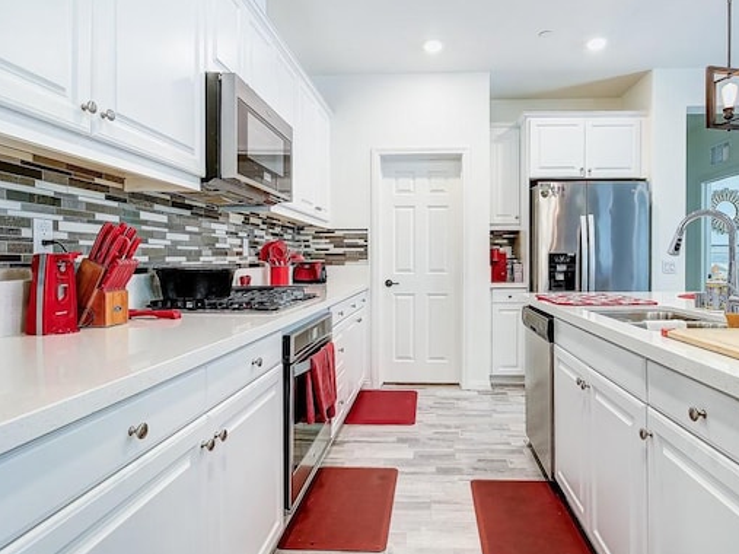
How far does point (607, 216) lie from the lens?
385 cm

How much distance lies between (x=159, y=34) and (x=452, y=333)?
130 inches

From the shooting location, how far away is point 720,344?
970 millimetres

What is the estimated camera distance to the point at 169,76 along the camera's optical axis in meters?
1.62

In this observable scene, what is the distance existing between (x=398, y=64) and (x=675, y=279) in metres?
2.95

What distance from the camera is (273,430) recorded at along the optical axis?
1661mm

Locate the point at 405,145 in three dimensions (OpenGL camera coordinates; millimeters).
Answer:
(319, 1126, -4120)

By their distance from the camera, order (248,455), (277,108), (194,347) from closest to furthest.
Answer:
(194,347) < (248,455) < (277,108)

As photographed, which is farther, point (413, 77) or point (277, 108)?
point (413, 77)

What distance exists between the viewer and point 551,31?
3311 millimetres

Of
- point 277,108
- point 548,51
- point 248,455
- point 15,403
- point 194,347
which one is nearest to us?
point 15,403

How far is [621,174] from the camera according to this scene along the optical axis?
159 inches

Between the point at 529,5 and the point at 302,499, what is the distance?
3.11 metres

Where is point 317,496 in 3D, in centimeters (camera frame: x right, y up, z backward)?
(-23, -100, -223)

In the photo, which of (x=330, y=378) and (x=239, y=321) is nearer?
(x=239, y=321)

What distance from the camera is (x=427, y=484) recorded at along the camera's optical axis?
2.31 m

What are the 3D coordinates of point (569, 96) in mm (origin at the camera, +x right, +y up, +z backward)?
(1943, 1748, -4564)

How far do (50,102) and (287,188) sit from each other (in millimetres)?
1494

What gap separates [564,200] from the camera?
3.90 metres

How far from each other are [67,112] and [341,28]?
261 centimetres

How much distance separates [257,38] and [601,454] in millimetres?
2291

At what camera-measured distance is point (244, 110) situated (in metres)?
1.97

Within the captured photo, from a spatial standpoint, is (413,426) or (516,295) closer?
(413,426)
